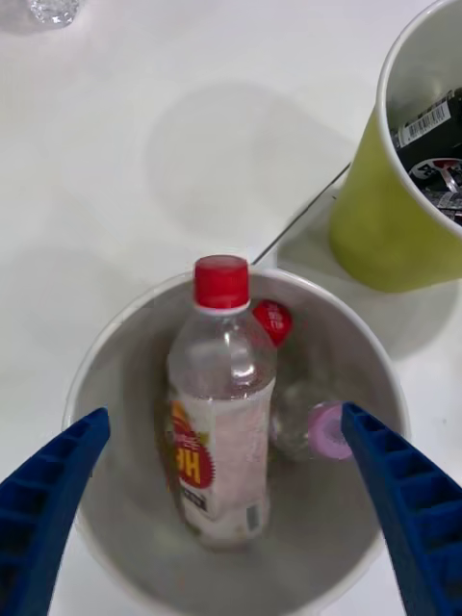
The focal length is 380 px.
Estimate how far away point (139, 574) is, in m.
0.22
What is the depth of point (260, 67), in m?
0.52
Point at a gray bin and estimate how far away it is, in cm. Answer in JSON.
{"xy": [115, 346], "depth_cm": 24.7}
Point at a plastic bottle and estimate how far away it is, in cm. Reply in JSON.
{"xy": [220, 403], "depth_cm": 21.8}
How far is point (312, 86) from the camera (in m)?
0.52
